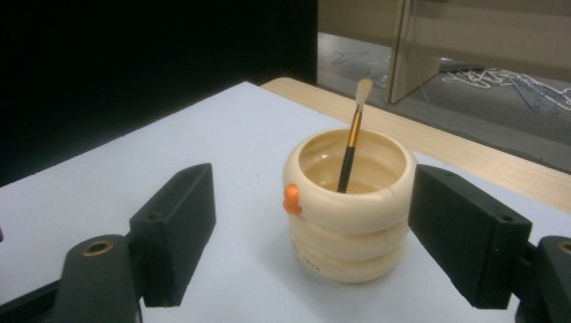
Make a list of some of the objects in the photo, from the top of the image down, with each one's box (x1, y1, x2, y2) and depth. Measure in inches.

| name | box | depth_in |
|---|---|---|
| paintbrush | [337, 78, 373, 194] | 9.4 |
| cream ceramic cup | [283, 128, 416, 283] | 8.0 |

